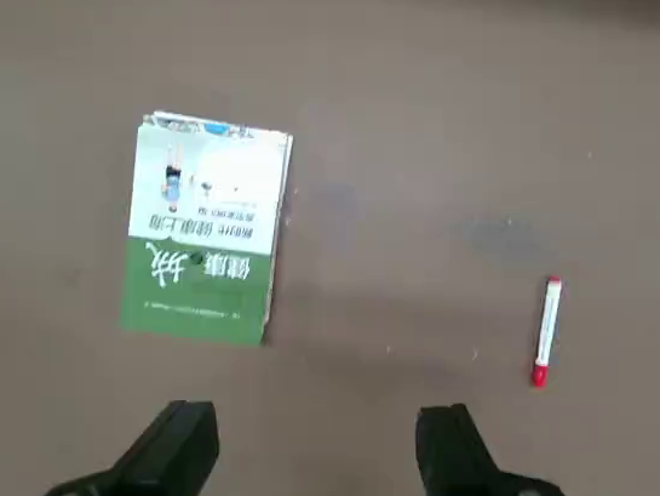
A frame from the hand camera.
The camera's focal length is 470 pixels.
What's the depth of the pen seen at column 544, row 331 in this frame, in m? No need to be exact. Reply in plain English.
Depth: 0.58 metres.
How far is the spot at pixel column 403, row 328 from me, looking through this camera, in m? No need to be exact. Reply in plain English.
0.60 metres from the camera.
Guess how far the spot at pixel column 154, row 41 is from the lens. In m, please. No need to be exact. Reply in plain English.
I'd say 0.59 metres.
